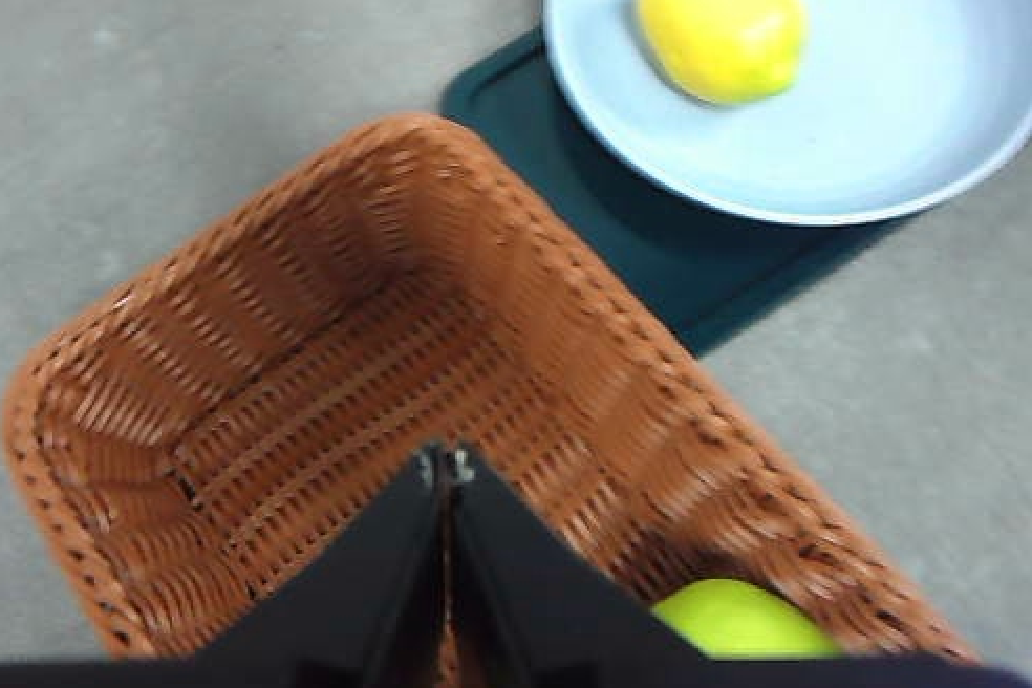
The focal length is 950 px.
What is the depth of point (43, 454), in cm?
32.6
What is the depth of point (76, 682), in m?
0.055
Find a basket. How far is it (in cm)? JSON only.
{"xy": [286, 387], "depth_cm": 38.0}
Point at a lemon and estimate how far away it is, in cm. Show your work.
Location: (722, 19)
Endpoints: (634, 19), (806, 19)
Span in the image = 806 - 634 = 172 px
Real span ≈ 6.9 cm
Depth = focal length × real span / span in the image = 950 × 6.9 / 172 = 38.1 cm
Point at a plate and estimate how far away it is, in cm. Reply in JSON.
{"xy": [934, 51], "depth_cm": 40.9}
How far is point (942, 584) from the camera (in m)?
0.328
